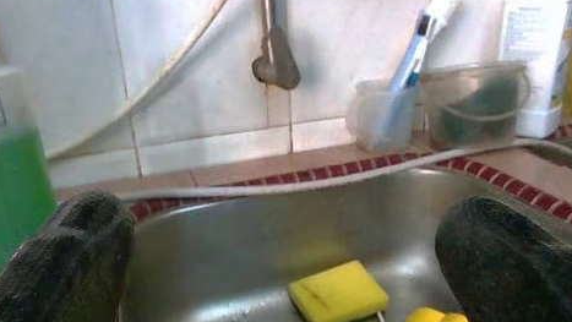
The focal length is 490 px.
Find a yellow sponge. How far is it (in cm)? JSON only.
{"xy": [339, 295], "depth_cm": 55.5}
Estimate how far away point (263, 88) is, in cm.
58.7
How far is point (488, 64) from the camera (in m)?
0.61
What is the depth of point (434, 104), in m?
0.56
